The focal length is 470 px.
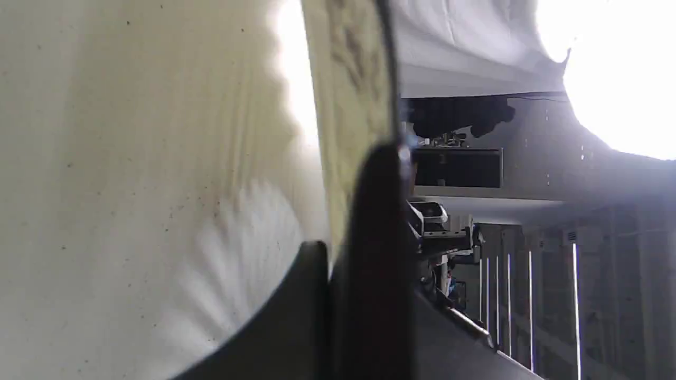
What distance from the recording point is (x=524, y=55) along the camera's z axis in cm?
258.1

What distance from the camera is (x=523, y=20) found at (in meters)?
2.277

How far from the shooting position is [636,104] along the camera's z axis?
2.302 metres

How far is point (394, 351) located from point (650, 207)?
5.053 meters

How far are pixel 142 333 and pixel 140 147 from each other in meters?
0.076

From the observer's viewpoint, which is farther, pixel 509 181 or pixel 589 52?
pixel 509 181

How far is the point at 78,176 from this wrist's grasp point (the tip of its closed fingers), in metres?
0.097

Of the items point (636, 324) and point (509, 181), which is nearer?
point (636, 324)

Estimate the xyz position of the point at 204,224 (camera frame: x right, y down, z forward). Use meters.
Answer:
(-0.067, 0.033, 0.248)

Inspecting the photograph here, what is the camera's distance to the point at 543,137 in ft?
18.656

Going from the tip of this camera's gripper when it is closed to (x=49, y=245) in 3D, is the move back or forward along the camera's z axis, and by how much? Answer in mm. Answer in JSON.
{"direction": "forward", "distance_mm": 28}

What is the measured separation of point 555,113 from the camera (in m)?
5.501

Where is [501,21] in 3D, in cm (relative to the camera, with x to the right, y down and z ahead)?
(80.9, -67.0, 228.6)

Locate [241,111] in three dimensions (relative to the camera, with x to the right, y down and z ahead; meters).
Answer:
(-0.056, -0.032, 0.295)

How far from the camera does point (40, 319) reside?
14.7cm

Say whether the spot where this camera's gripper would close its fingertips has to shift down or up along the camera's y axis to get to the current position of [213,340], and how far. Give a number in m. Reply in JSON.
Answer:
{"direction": "down", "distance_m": 0.067}

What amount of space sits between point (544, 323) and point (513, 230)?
1.115 metres

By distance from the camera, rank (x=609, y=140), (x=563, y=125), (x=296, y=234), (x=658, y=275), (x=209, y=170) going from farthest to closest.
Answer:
(x=563, y=125) > (x=658, y=275) > (x=609, y=140) > (x=296, y=234) > (x=209, y=170)

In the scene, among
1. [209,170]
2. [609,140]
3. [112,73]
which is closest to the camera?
[112,73]

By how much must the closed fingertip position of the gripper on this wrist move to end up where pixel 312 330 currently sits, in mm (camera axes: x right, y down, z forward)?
(-5, -3, -46)

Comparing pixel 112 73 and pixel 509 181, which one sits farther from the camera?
pixel 509 181

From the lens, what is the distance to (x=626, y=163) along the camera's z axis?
181.31 inches

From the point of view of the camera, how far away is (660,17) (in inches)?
87.33

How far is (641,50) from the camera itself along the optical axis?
88.71 inches

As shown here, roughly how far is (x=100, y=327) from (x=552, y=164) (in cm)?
597.8

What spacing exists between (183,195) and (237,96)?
0.083 meters

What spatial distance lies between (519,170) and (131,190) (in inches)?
242.76
